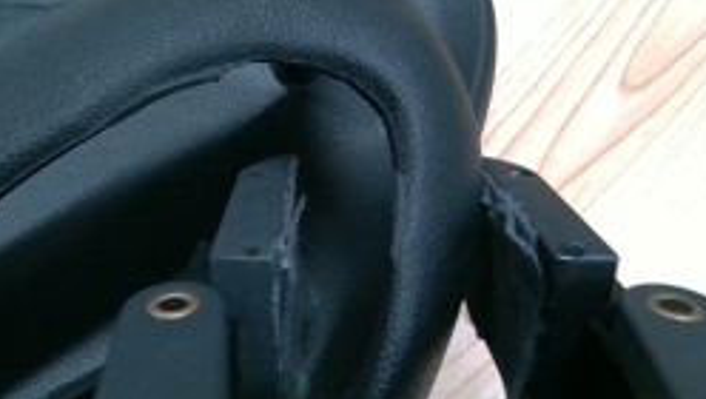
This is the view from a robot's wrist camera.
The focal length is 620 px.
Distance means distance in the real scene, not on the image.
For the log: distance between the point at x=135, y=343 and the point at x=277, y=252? 1.9 cm.
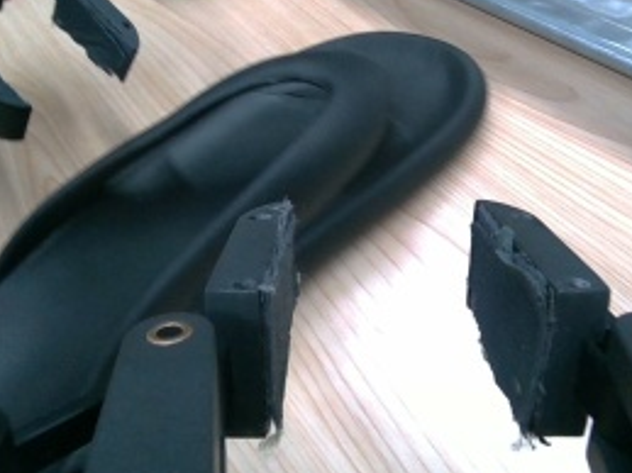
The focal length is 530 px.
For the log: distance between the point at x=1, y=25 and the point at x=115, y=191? 28.2 cm.
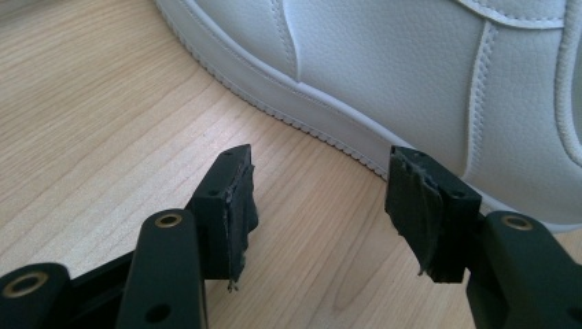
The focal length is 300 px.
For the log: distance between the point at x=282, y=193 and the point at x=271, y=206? 0.8 cm.
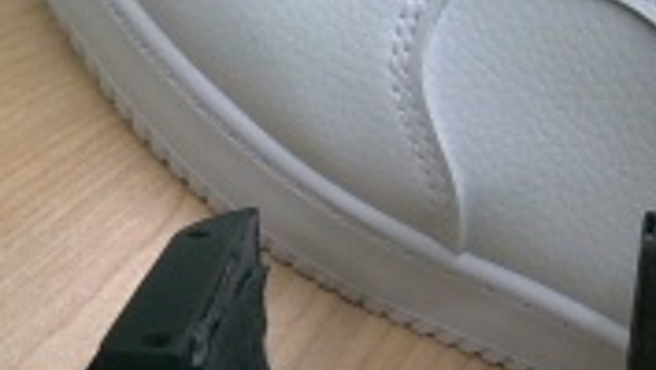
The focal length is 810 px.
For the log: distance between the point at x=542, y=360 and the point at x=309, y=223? 5.1 cm.
